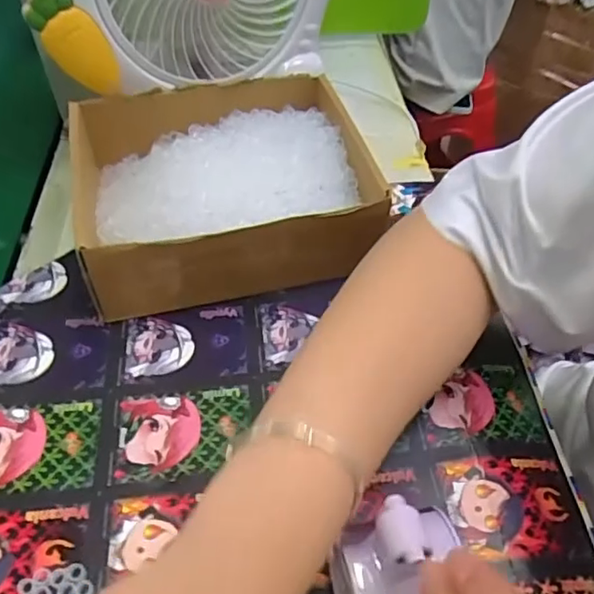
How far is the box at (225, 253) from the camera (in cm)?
44.6
